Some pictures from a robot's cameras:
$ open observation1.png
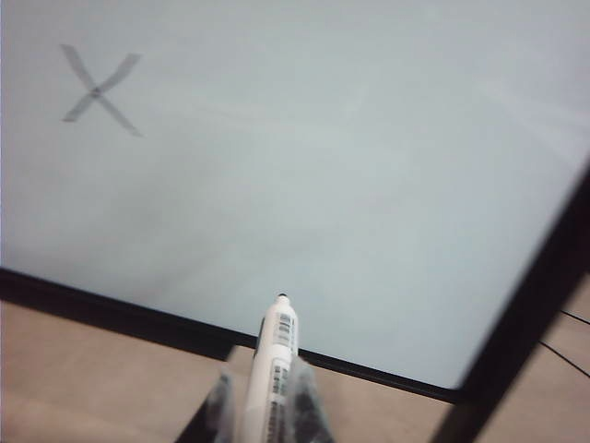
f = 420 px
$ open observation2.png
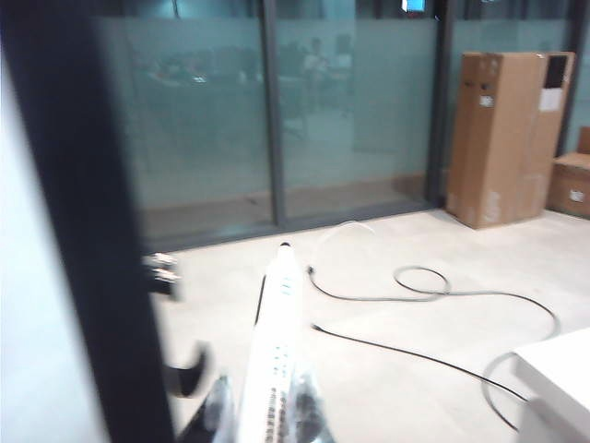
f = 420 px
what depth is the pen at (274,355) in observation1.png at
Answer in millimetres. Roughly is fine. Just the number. 111
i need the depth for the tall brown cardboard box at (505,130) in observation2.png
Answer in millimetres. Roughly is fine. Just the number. 2370
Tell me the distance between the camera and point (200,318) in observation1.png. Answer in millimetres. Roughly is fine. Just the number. 411
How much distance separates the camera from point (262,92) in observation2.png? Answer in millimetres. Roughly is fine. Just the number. 2100
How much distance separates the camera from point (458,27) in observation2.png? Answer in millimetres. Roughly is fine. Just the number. 2347
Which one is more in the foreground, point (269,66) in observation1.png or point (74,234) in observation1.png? point (269,66) in observation1.png
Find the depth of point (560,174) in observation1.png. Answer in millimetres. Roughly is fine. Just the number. 287
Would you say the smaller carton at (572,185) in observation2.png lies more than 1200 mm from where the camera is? yes
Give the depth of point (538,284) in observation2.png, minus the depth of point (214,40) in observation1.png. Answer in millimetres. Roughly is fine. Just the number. 1690
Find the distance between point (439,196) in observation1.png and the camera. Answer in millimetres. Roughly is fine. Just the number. 310
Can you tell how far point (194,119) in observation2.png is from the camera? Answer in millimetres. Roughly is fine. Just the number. 2026
